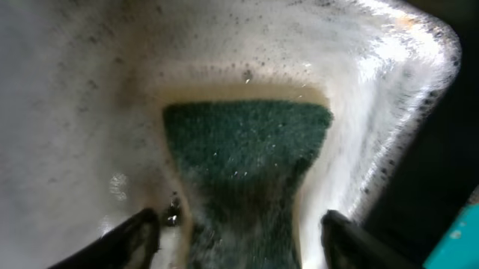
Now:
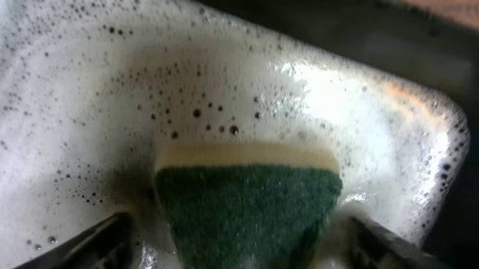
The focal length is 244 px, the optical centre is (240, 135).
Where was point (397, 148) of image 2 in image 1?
[396, 75]
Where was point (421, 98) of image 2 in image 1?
[427, 26]
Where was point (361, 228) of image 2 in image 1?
on the gripper
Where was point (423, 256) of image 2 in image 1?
on the gripper
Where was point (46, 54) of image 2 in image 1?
out of view
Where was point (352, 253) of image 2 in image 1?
on the gripper
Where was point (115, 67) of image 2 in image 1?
out of view
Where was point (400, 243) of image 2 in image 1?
on the gripper
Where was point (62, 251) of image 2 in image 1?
on the gripper
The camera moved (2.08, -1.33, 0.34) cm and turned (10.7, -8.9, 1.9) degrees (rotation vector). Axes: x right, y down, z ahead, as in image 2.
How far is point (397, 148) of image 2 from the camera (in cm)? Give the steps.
In image 1: (396, 75)
Lens distortion: small
Without the rotation = (396, 75) rotated by (-10.7, 8.9, -1.9) degrees = (448, 111)
Parallax in x = 448 - 397 = 51 px
Pixels from centre = 448 - 240 = 208 px
Depth = (focal length * move right - pixels from centre * move ahead) / parallax = (244 * 2.08 - 208 * 0.34) / 51 = (507.52 - 70.72) / 51 = 436.8 / 51 = 8.6 cm
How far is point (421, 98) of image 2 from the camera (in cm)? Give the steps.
In image 1: (427, 26)
Lens distortion: small
Without the rotation = (427, 26) rotated by (-10.7, 8.9, -1.9) degrees = (475, 59)
Parallax in x = 475 - 421 = 54 px
Pixels from centre = 475 - 240 = 235 px
Depth = (focal length * move right - pixels from centre * move ahead) / parallax = (244 * 2.08 - 235 * 0.34) / 54 = (507.52 - 79.9) / 54 = 427.62 / 54 = 7.9 cm
